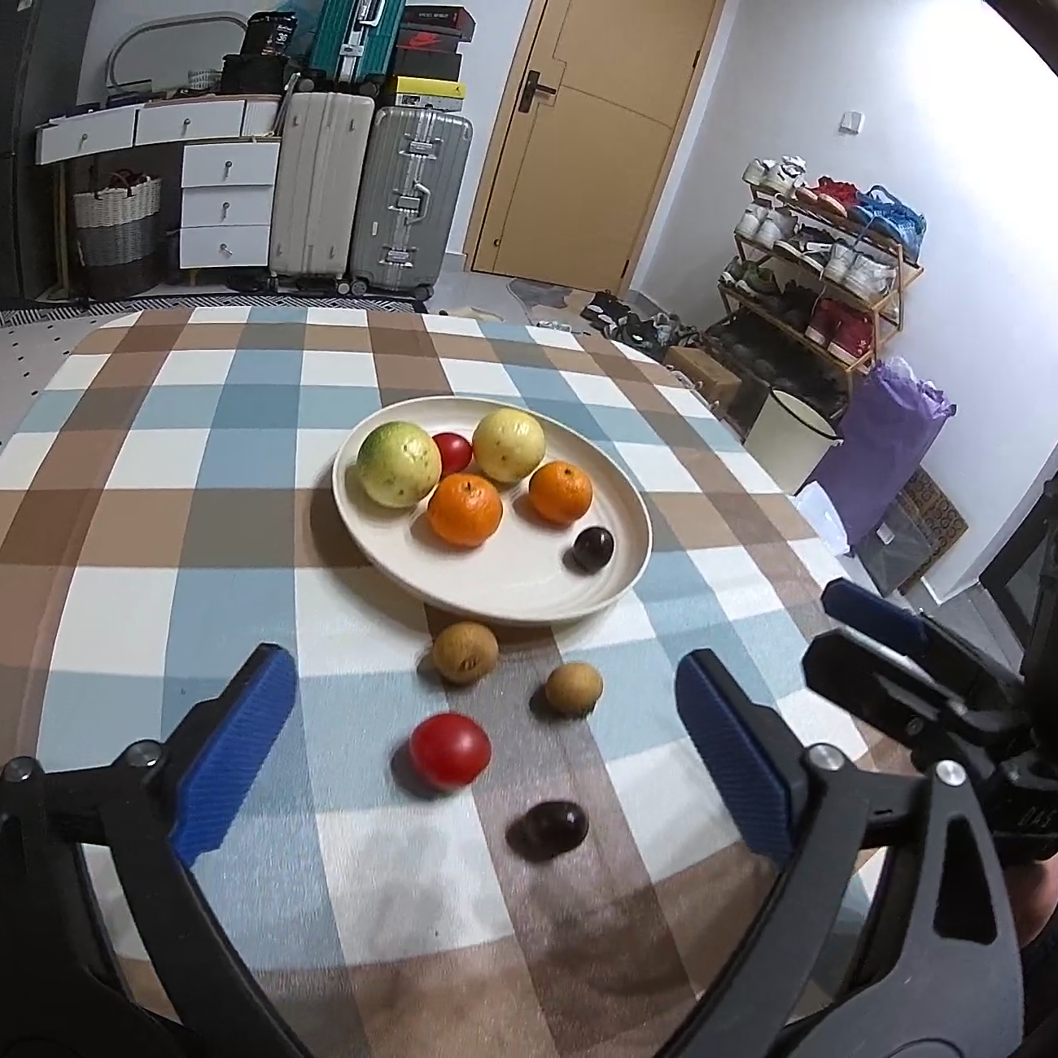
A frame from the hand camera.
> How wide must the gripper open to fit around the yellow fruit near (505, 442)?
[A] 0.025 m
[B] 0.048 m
[B] 0.048 m
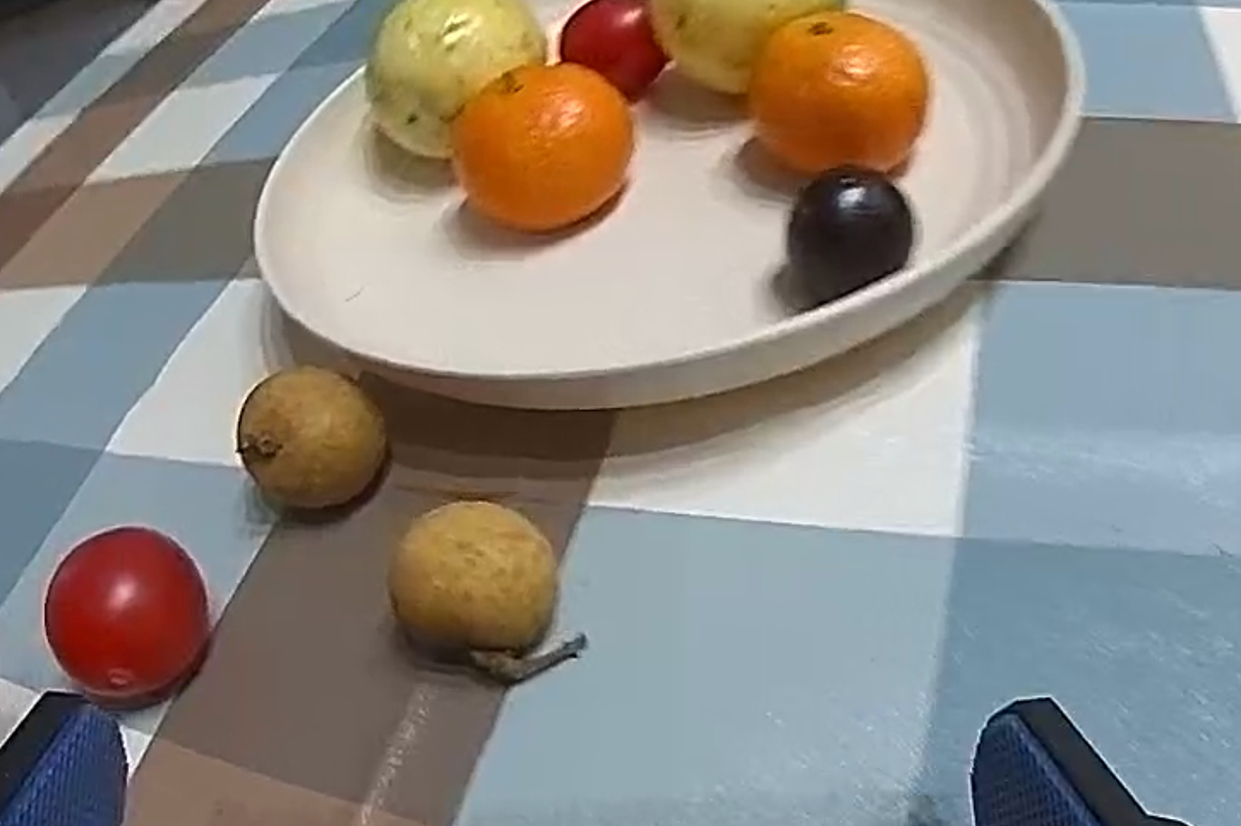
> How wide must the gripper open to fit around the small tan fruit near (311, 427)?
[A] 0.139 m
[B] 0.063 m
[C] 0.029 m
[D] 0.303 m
[C] 0.029 m
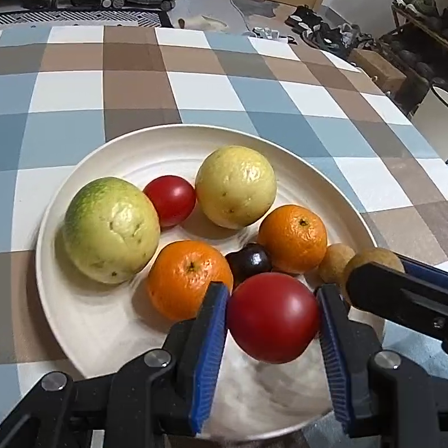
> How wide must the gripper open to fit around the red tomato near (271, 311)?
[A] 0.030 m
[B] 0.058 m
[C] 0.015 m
[A] 0.030 m
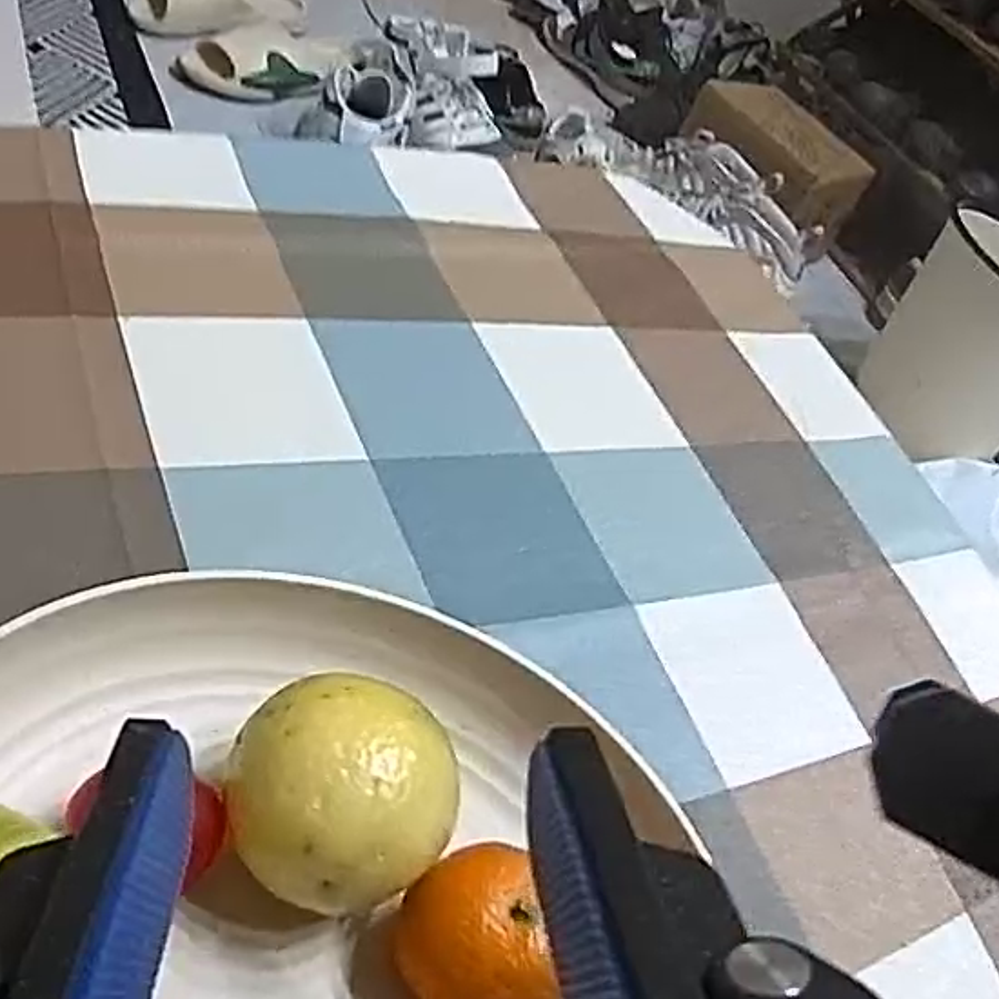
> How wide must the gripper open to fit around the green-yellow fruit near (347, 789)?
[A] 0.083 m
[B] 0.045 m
[B] 0.045 m
